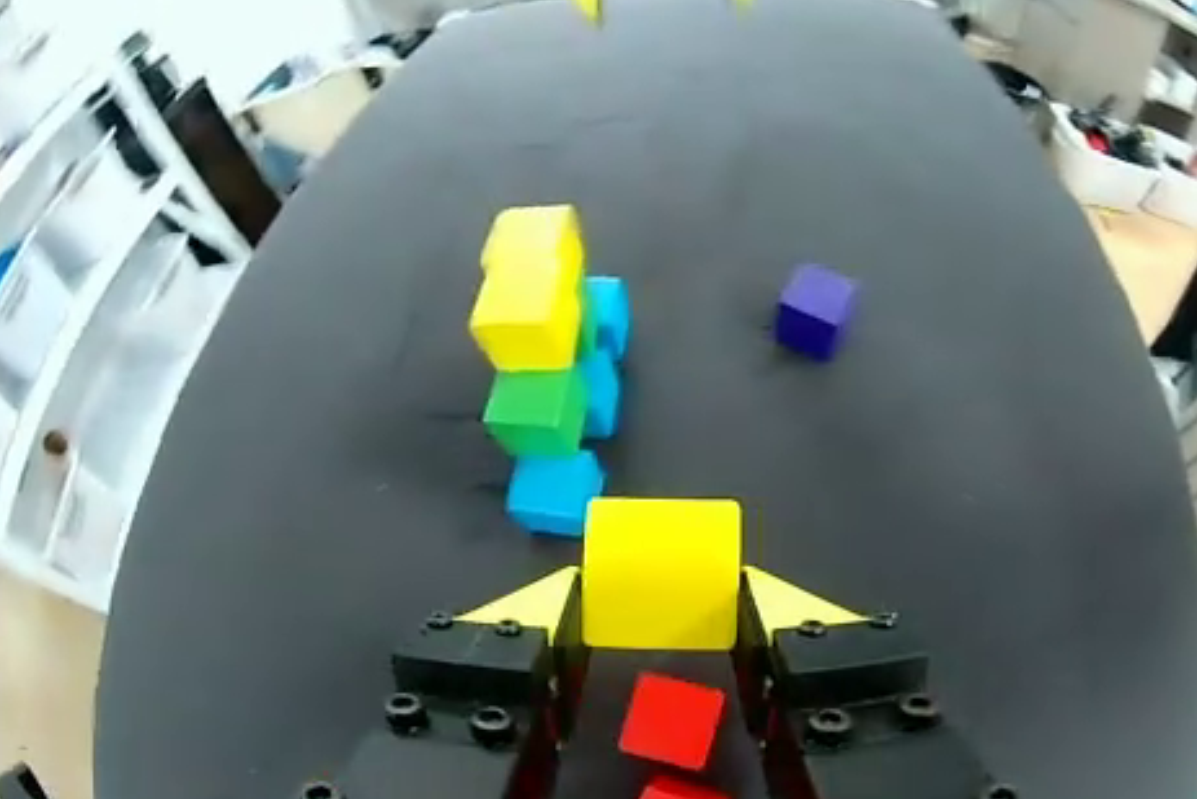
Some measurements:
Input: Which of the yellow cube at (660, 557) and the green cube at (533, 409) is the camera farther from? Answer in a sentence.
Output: Looking at the yellow cube at (660, 557) and the green cube at (533, 409), the one further back is the green cube.
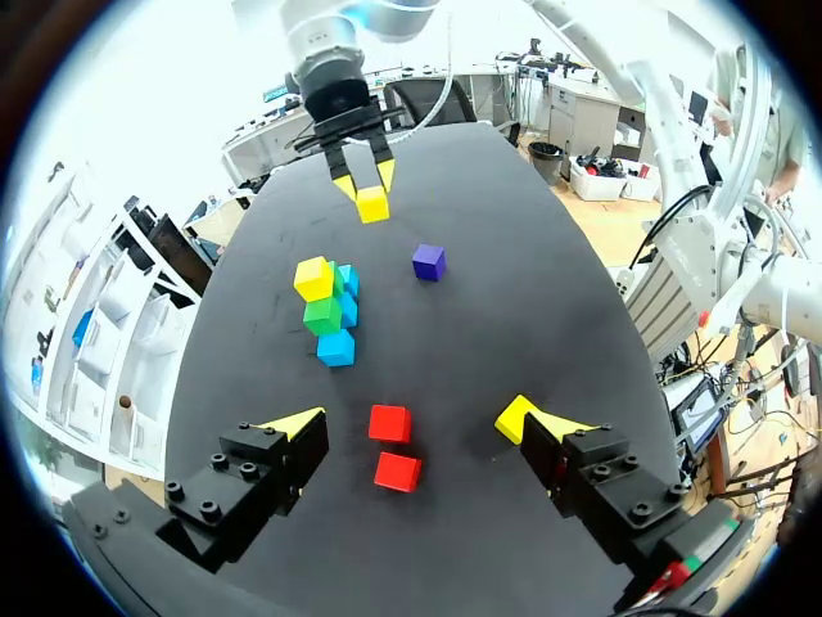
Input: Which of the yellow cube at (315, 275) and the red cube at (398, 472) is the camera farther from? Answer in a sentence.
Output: Looking at the yellow cube at (315, 275) and the red cube at (398, 472), the one further back is the yellow cube.
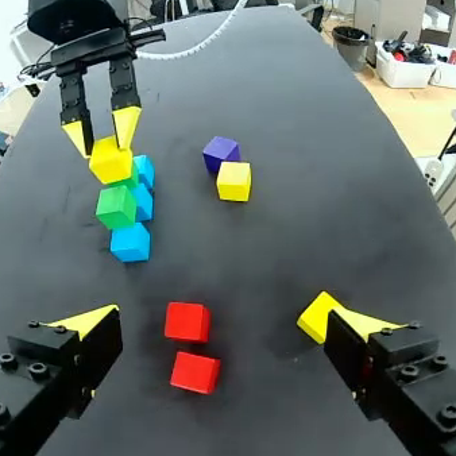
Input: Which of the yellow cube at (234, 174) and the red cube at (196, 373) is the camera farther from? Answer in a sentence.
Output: Looking at the yellow cube at (234, 174) and the red cube at (196, 373), the one further back is the yellow cube.
